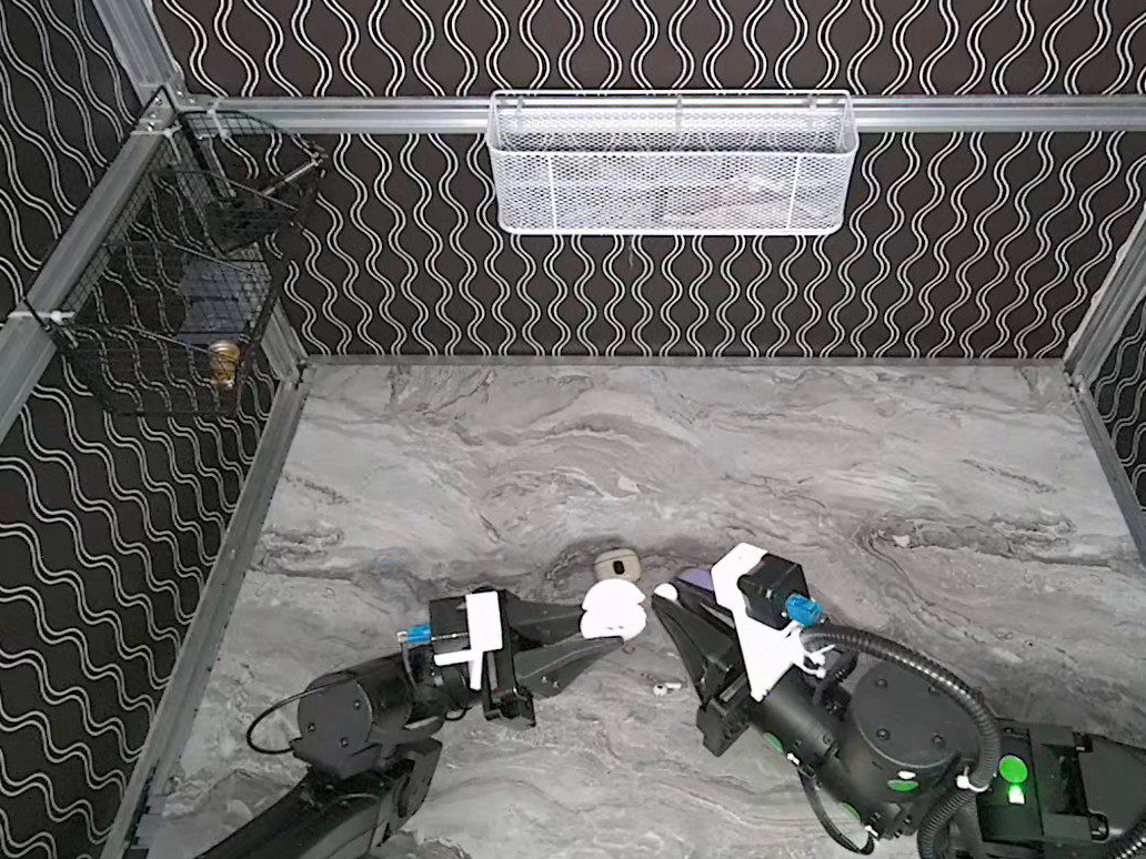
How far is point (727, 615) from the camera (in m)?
0.48
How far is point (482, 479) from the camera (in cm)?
110.0
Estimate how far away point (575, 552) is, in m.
1.02
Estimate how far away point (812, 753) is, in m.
0.49
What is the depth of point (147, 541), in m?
0.92
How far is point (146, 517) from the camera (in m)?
0.92
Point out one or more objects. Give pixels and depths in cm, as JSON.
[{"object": "black wire basket", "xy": [161, 301], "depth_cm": 95.2}, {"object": "white wire mesh basket", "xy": [564, 164], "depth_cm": 103.9}]
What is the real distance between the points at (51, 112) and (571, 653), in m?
0.70
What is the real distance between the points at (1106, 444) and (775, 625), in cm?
95.5
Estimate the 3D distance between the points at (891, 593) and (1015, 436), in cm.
33.1
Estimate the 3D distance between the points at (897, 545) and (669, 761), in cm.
39.6
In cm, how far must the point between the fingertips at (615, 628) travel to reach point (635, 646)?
2.1
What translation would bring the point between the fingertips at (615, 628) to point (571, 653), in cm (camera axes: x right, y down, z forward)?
-3.2, 1.4, -1.8
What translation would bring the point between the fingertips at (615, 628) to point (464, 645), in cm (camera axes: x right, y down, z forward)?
-9.8, -0.5, -7.4
